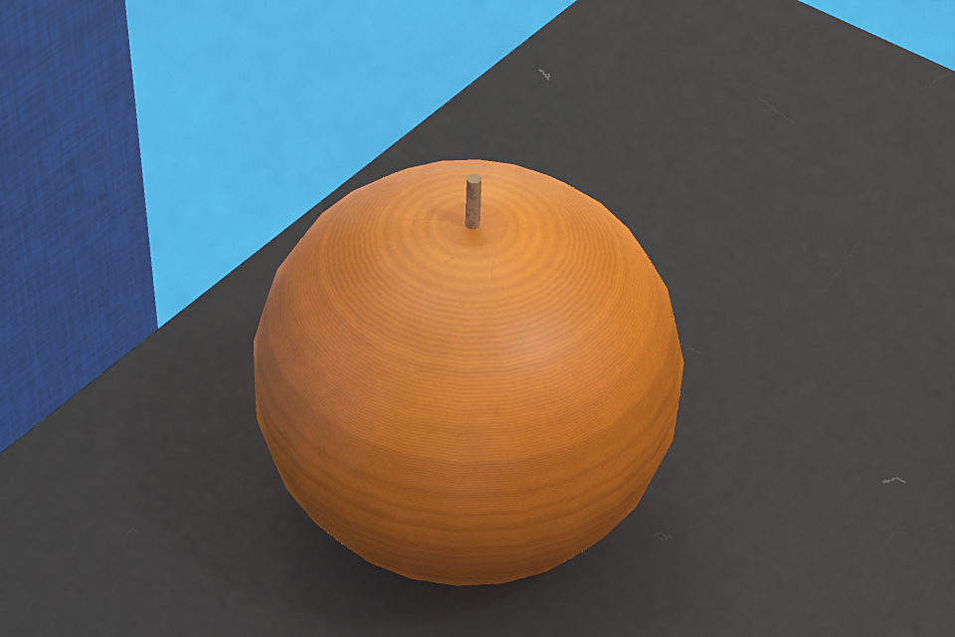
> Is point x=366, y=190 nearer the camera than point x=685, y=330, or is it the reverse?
point x=366, y=190
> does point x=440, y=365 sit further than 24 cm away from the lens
yes
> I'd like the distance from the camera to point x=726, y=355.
46.2 cm
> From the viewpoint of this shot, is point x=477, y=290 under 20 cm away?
no
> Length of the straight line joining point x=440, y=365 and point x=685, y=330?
10.8 cm
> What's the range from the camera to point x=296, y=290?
38.8 cm
